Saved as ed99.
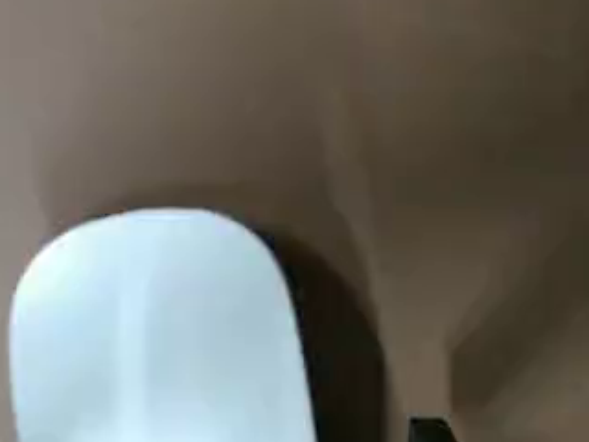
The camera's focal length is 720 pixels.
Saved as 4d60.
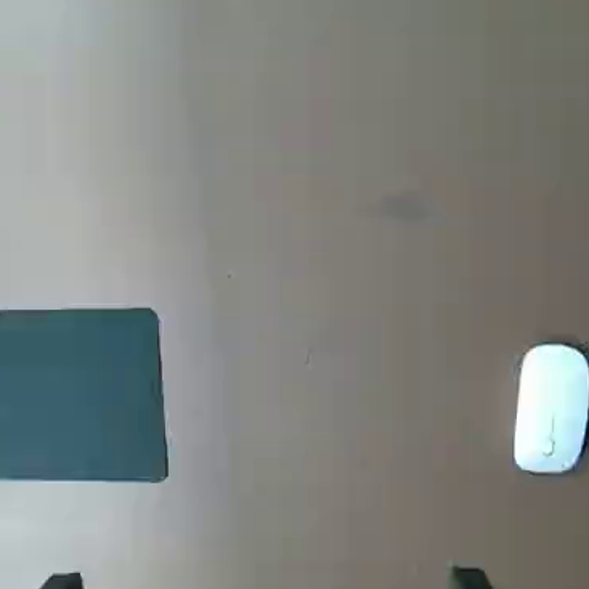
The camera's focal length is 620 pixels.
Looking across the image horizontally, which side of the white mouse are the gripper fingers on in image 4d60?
left
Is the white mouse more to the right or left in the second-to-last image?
left
